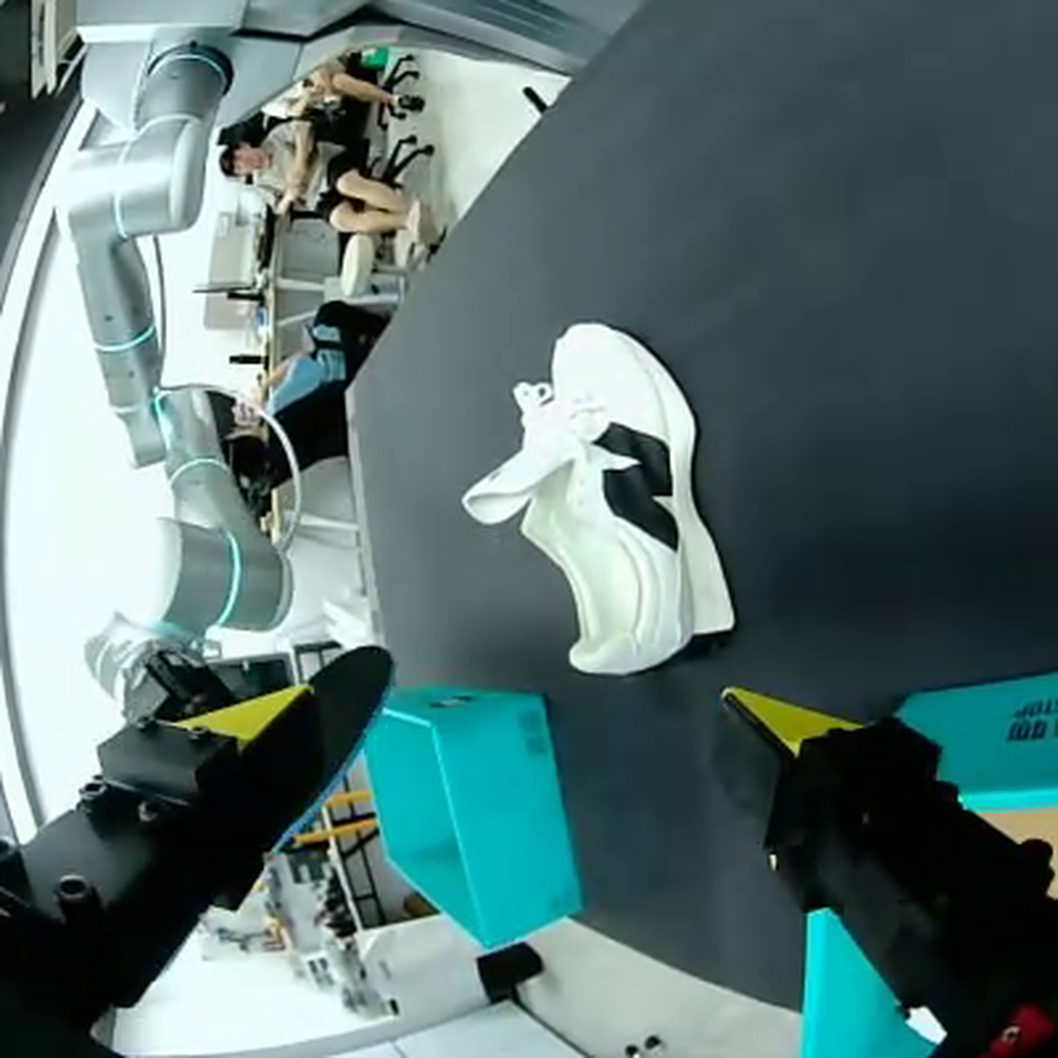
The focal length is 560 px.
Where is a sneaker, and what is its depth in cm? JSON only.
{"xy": [602, 526], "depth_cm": 37.6}
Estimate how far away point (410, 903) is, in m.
2.764
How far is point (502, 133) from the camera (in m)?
2.084
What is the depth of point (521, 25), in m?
0.643
